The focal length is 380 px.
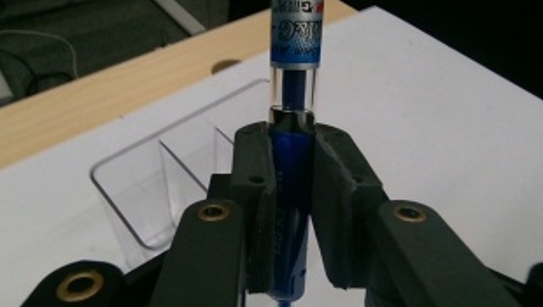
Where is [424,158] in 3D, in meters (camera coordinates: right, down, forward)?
(0.146, 0.005, 0.367)

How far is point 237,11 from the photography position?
1.466m

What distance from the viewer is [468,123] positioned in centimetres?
40.7

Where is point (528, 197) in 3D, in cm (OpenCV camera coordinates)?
(23.4, 4.0, 35.0)

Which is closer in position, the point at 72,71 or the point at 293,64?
the point at 293,64

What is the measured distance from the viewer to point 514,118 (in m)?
0.421

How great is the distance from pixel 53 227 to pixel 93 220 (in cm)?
2.9

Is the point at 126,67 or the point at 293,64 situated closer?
the point at 293,64

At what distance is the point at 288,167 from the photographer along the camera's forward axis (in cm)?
10.9

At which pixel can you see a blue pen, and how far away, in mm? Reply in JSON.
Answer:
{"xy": [295, 55], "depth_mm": 100}

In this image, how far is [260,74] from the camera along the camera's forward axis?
0.421 m

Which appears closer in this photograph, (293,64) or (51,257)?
(293,64)

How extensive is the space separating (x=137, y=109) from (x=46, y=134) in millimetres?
90

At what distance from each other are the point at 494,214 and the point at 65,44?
1.527 meters

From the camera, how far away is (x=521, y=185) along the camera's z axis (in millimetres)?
358

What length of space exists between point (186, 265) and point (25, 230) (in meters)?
0.278

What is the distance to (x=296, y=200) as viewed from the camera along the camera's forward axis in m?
0.112

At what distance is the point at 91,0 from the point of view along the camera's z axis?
1.624m
